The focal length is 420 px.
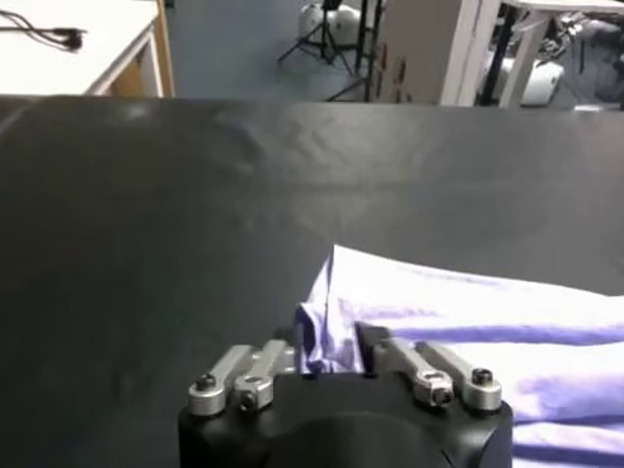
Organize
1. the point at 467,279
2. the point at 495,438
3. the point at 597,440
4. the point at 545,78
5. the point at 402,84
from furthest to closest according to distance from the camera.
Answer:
the point at 545,78, the point at 402,84, the point at 467,279, the point at 597,440, the point at 495,438

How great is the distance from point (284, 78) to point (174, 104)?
264.2 centimetres

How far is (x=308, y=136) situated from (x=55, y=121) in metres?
0.272

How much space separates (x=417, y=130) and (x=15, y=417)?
1.425ft

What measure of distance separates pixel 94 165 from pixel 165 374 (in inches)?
9.51

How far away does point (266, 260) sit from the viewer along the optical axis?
299mm

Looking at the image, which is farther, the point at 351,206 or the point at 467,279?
the point at 351,206

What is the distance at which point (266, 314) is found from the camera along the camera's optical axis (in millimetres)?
261

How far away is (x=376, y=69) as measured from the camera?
1875 mm

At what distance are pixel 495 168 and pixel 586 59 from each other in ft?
13.310

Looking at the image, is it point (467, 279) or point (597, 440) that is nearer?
point (597, 440)

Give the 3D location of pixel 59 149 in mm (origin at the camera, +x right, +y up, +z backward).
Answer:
(-244, 81, -401)

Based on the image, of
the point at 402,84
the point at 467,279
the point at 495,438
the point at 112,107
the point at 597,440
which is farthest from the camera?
the point at 402,84

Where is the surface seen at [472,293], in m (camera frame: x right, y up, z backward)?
(0.105, -0.039, -0.274)

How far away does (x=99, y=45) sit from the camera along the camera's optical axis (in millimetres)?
694

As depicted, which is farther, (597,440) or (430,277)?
(430,277)

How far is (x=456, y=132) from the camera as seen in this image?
0.477m

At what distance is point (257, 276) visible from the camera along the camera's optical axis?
0.940ft

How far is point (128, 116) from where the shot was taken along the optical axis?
464mm

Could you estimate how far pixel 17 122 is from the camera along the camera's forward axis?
1.444 ft

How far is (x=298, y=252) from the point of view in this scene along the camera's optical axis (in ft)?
1.008

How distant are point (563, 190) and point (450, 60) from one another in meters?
0.921

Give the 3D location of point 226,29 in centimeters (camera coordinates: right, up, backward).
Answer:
(-78.8, 188.4, -386.1)
